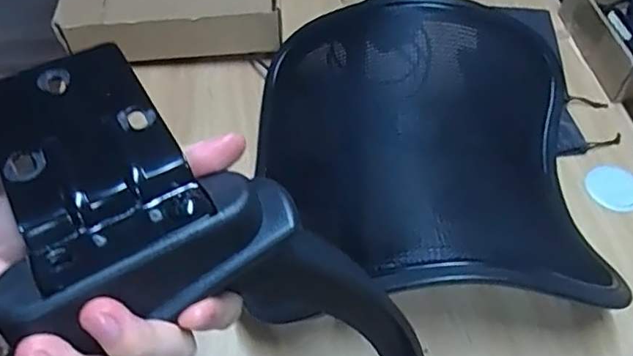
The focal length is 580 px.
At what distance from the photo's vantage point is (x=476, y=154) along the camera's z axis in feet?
2.365

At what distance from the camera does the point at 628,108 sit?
82.9 centimetres

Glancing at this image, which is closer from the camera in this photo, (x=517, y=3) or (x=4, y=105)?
(x=4, y=105)

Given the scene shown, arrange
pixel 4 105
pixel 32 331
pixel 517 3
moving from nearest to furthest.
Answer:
pixel 32 331 → pixel 4 105 → pixel 517 3

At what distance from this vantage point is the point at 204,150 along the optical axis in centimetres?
25.0

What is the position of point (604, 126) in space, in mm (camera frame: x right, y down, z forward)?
(383, -69, 791)

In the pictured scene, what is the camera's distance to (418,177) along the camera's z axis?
712 millimetres

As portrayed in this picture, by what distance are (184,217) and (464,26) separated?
0.595 metres

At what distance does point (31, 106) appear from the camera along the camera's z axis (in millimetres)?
272

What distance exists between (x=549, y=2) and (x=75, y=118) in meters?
0.918

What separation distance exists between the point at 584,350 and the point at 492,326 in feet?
0.294

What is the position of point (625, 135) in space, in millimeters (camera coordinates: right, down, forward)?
(408, -57, 786)

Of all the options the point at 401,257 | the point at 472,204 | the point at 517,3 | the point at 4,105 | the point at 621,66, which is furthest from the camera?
the point at 517,3

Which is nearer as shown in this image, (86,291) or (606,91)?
(86,291)

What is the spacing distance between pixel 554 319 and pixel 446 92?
0.297m

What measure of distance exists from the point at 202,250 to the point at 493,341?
0.457 metres

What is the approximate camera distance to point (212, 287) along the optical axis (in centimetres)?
24.4

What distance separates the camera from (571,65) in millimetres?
881

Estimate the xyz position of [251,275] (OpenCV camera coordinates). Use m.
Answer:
(-0.029, 0.043, 0.257)

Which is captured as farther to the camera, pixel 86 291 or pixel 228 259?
pixel 228 259

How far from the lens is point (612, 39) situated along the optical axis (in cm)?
80.5

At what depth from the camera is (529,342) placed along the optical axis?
1.996ft

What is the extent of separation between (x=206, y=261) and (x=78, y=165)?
0.069 metres
